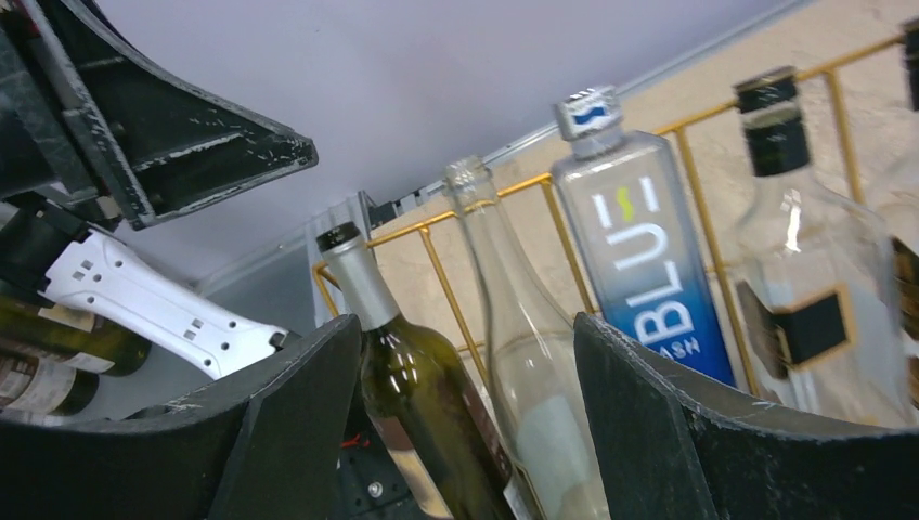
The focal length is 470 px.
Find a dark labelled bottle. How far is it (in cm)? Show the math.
Pixel: (426, 408)
Edge pixels: (366, 408), (461, 360)
Size in the image = √((461 - 366)² + (408 - 360)²) = 106 px
Physical size ≈ 6.9 cm
Depth = focal length · physical size / size in the image = 470 · 6.9 / 106 = 30.6 cm
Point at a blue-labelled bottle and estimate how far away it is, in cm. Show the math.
Pixel: (617, 176)
Edge pixels: (584, 262), (692, 226)
Size in the image = √((692 - 584)² + (262 - 226)²) = 114 px
Physical size ≈ 5.9 cm
Depth = focal length · physical size / size in the image = 470 · 5.9 / 114 = 24.3 cm
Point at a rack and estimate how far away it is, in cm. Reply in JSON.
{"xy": [825, 73], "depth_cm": 26.3}
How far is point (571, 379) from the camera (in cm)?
29.6
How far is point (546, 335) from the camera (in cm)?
29.3
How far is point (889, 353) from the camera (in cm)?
25.9
